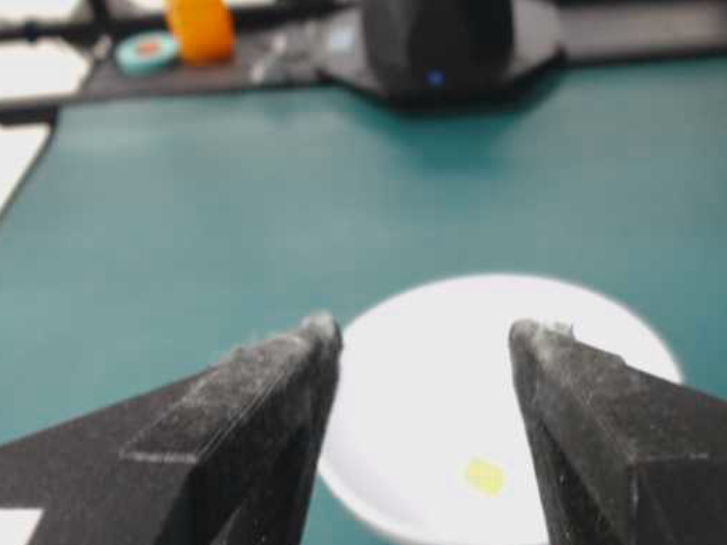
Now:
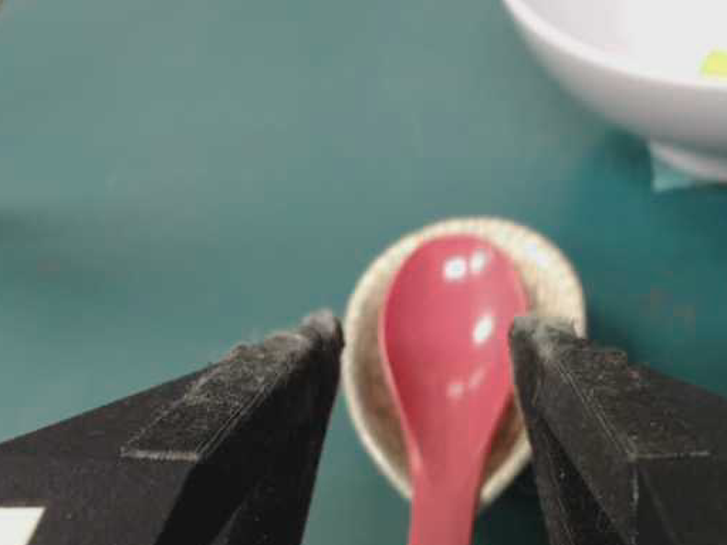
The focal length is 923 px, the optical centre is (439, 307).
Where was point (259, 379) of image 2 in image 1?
on the gripper
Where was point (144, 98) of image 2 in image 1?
hidden
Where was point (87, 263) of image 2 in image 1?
out of view
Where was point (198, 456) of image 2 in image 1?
on the gripper
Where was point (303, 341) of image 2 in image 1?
on the gripper
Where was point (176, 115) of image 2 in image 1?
hidden
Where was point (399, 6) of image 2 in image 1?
hidden
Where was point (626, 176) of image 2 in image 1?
hidden
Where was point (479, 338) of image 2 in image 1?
out of view
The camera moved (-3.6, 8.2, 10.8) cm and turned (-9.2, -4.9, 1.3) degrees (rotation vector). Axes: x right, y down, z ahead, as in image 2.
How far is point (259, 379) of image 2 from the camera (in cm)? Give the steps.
Same point in image 1: it moves with the camera, so can't triangulate
Depth by eye ≈ 11.8 cm
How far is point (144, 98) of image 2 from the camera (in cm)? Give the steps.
Same point in image 1: hidden, so can't triangulate
Depth by eye ≈ 38.8 cm
